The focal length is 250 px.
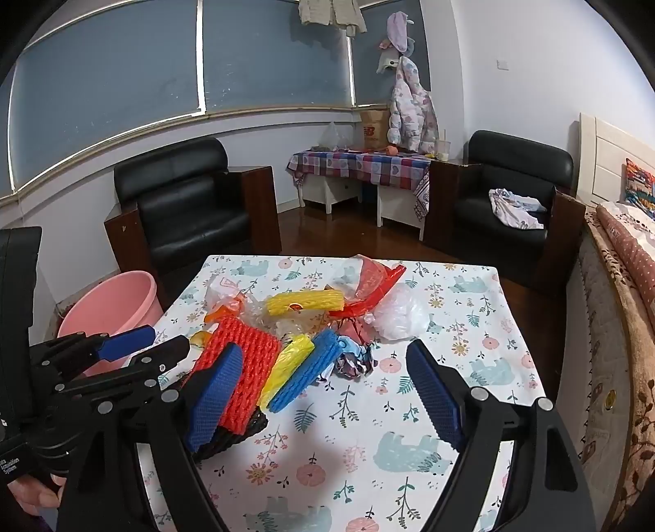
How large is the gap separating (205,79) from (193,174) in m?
0.782

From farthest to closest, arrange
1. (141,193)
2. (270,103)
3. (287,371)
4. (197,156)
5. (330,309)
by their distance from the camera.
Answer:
1. (270,103)
2. (197,156)
3. (141,193)
4. (330,309)
5. (287,371)

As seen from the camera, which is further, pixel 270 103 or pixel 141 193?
pixel 270 103

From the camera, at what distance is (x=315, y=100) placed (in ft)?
6.308

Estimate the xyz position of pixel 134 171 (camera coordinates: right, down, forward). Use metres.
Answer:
(-1.192, -0.660, 1.121)

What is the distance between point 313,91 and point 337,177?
3.003ft

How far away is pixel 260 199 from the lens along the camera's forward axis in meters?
1.248

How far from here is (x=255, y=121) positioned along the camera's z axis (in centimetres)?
165.0

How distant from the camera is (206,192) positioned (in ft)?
4.612

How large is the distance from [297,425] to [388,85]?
2.587 m

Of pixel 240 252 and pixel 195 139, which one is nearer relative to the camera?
pixel 240 252

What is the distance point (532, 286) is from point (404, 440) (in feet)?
4.235

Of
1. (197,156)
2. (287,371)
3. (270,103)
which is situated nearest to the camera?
(287,371)

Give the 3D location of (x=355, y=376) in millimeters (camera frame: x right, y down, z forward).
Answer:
(28, 98, 236)

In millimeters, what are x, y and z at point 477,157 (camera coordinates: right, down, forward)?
(1052, -843, 1383)

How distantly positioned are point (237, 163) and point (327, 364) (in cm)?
195.6

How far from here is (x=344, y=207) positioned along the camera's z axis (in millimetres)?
2228

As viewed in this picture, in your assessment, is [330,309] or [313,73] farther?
[313,73]

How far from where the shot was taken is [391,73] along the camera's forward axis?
1594 mm

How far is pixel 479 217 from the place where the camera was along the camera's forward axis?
109.7 centimetres

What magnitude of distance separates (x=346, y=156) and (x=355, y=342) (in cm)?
171.7

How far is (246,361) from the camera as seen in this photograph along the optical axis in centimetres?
18.4

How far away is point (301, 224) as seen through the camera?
1934mm
